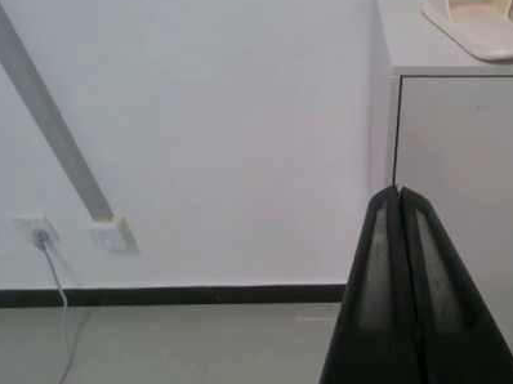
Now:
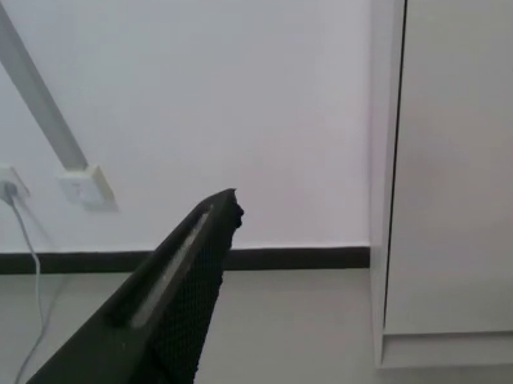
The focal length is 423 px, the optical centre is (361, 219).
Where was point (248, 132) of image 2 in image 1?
[258, 188]
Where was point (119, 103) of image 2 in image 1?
[144, 166]
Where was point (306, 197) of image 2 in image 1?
[309, 241]
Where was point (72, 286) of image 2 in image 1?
[95, 318]
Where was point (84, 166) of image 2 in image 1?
[110, 217]
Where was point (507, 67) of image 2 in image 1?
[480, 178]
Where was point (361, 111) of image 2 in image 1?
[360, 172]
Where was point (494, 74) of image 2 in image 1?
[470, 183]
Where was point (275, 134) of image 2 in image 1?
[282, 190]
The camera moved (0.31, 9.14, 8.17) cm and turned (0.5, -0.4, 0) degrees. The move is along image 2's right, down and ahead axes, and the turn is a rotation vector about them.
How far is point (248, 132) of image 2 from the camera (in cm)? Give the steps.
Match in image 1: (258, 188)
Lens distortion: small
Corrected for the turn = (258, 188) rotated by (-0.5, 0.4, 0) degrees = (261, 192)
Parallax in y = 192 − 132 = 60 px
Pixels from centre = 192 − 219 = -27 px
Depth = (focal length × move down − pixels from centre × move ahead) ÷ parallax = (423 × 9.14 − (-27) × 8.17) ÷ 60 = (3866.22 − (-220.59)) ÷ 60 = 4086.81 ÷ 60 = 68.1 cm
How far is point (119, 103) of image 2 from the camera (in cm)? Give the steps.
Match in image 1: (144, 166)
Lens distortion: small
Corrected for the turn = (144, 166) rotated by (-0.5, 0.4, 0) degrees = (148, 170)
Parallax in y = 170 − 103 = 67 px
Pixels from centre = 170 − 219 = -49 px
Depth = (focal length × move down − pixels from centre × move ahead) ÷ parallax = (423 × 9.14 − (-49) × 8.17) ÷ 67 = (3866.22 − (-400.33)) ÷ 67 = 4266.55 ÷ 67 = 63.7 cm
